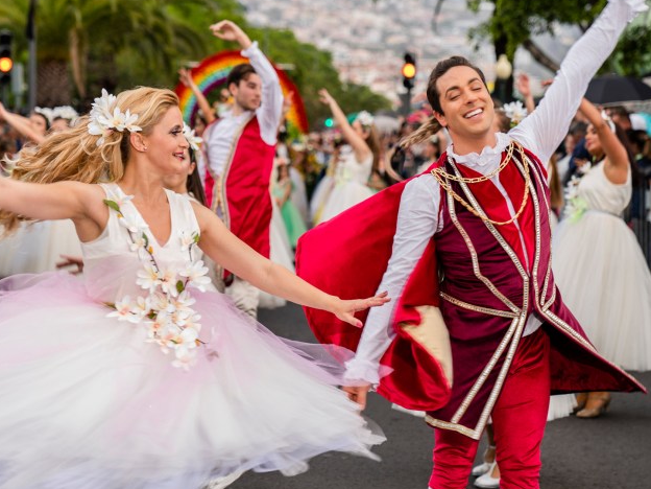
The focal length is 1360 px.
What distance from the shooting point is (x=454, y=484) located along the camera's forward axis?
4.95 m

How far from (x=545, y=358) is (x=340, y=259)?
852 mm

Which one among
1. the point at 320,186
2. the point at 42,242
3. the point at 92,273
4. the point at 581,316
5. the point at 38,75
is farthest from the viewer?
the point at 38,75

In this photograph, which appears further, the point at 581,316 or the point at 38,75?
the point at 38,75

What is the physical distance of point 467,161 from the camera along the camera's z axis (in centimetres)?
492

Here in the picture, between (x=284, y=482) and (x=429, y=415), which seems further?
(x=284, y=482)

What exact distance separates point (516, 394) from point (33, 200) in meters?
1.90

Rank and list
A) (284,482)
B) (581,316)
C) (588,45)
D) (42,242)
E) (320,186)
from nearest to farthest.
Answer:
1. (588,45)
2. (284,482)
3. (581,316)
4. (42,242)
5. (320,186)

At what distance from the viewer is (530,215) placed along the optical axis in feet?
16.3

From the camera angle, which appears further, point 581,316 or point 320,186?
point 320,186

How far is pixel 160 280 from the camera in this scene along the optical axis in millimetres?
4360

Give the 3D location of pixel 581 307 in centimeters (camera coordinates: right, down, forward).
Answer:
(175, 43, 930)

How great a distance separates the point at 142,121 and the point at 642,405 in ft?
20.4

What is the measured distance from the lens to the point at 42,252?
11.2m

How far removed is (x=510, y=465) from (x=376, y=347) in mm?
642

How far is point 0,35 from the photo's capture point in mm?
26030

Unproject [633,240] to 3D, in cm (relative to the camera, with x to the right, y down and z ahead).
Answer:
(218, -3, 963)

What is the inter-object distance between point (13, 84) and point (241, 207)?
30707 millimetres

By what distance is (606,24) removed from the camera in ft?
17.3

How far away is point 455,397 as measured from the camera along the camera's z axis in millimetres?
4927

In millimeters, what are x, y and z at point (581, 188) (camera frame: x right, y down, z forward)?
(1788, -390, 9510)

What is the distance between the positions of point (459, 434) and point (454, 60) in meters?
1.39

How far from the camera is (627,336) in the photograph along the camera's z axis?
30.7 feet
